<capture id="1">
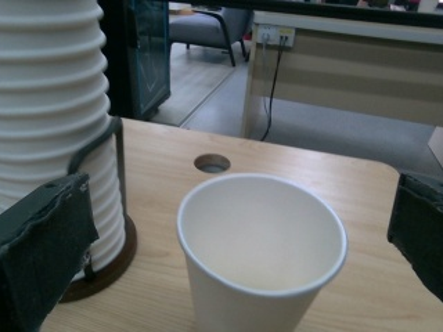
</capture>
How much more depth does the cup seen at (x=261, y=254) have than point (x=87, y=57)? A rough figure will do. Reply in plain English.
Close to 2 in.
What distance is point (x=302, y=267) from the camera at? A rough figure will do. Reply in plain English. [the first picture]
That's 7 in.
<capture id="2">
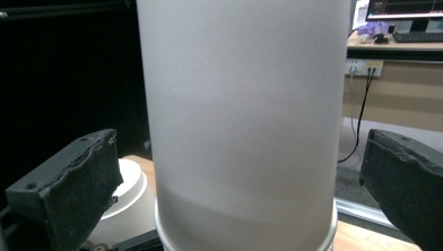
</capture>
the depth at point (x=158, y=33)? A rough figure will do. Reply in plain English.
Roughly 3 in from the viewpoint.
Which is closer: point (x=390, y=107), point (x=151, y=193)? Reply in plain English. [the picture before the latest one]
Pretty sure it's point (x=151, y=193).
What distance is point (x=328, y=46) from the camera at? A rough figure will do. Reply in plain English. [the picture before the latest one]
Roughly 55 in from the viewpoint.
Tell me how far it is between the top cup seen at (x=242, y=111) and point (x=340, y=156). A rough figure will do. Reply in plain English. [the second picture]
Straight line: 71 in.
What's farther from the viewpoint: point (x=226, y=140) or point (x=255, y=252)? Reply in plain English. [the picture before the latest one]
point (x=226, y=140)
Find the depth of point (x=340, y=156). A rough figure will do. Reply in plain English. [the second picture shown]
Depth: 66 in.
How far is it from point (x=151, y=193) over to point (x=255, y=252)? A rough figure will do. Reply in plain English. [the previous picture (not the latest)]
Straight line: 7 in.
